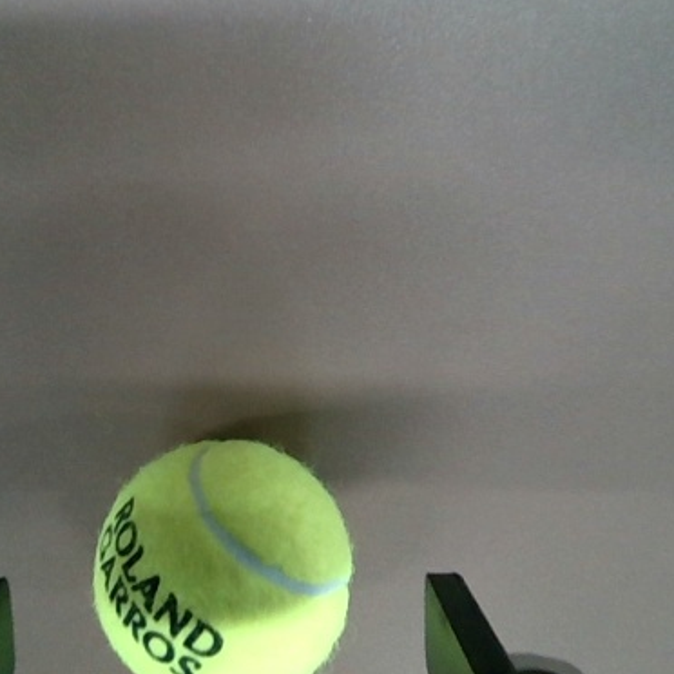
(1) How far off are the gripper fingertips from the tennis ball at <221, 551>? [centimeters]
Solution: around 1.1 cm
